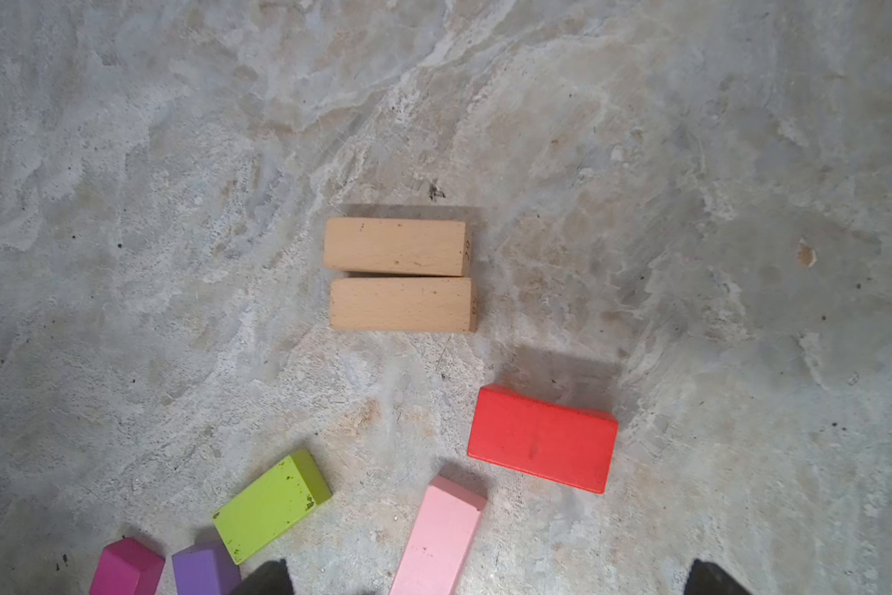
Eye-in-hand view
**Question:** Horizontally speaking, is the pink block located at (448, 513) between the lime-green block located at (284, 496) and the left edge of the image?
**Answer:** no

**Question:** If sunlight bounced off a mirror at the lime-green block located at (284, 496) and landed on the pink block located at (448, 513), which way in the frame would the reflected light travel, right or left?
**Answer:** right

